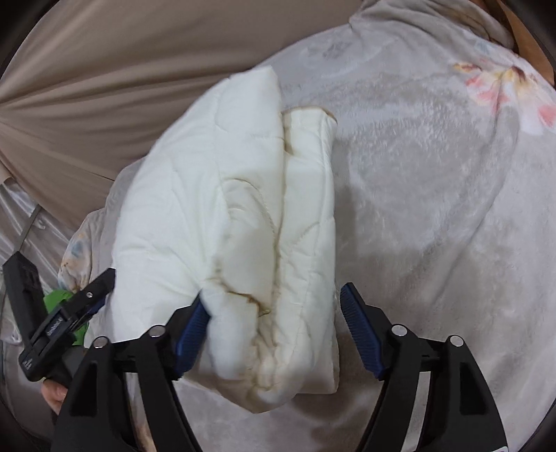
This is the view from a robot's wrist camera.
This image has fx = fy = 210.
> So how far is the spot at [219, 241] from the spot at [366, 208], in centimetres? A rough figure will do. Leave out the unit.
12
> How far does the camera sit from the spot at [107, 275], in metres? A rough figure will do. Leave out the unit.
0.15
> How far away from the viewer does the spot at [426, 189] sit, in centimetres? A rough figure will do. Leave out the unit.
14
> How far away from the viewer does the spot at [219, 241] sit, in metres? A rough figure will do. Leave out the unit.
0.10
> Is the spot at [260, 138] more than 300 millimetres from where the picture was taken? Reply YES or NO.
NO.
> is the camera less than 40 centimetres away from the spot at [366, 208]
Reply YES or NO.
YES.
